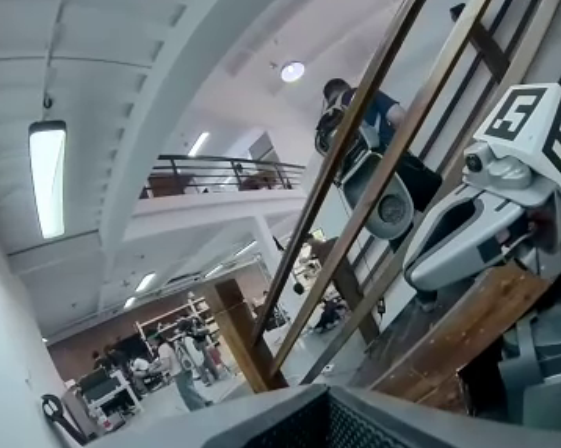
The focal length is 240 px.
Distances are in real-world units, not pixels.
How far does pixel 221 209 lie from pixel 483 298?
149.44 inches

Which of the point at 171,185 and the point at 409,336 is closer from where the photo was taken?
the point at 409,336

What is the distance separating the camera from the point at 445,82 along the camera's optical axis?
0.553m

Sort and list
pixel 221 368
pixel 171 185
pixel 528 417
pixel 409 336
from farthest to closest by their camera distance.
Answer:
pixel 221 368 → pixel 171 185 → pixel 409 336 → pixel 528 417

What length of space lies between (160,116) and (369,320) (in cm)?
248.7

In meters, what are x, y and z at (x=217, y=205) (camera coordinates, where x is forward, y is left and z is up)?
(3.926, 1.025, 0.303)

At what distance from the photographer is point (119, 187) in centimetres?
188.2

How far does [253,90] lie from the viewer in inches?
215.27

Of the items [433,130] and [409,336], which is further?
[433,130]

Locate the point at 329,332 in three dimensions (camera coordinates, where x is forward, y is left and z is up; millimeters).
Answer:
(3609, -794, -1815)

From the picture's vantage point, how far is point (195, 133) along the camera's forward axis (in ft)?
18.608

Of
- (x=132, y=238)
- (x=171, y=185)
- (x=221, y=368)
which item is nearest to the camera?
(x=132, y=238)

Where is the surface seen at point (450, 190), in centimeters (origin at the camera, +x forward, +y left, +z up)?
(56.1, -46.1, 11.3)

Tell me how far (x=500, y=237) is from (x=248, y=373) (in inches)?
56.10

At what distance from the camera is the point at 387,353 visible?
1.197 m

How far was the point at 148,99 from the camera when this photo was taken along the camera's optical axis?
1.347 metres

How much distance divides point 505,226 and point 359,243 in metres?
2.192

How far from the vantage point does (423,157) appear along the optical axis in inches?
70.50

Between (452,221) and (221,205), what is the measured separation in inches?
156.84

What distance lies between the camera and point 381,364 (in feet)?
3.676

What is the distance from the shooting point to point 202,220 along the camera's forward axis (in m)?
3.659

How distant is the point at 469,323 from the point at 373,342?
1.706 m

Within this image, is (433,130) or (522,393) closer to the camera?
(522,393)
